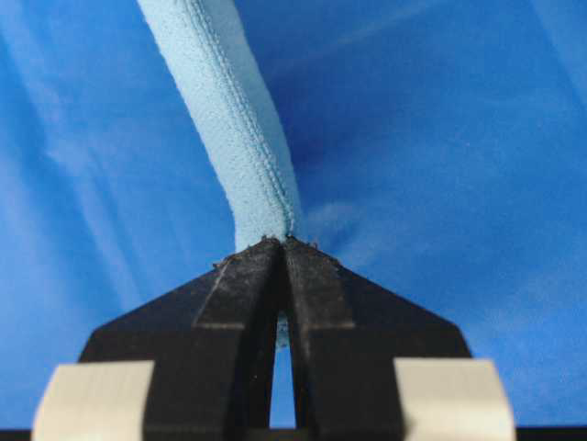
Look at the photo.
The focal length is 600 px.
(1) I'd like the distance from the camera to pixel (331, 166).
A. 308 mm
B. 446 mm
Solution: A.
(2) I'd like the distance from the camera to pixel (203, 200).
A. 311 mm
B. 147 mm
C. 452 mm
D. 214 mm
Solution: A.
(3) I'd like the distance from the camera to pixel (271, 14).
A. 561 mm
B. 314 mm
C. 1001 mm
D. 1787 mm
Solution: B.
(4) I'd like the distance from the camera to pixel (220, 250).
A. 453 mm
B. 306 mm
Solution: B.
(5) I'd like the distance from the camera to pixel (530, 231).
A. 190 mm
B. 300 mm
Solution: B.
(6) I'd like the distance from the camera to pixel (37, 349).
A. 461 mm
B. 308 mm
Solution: B.
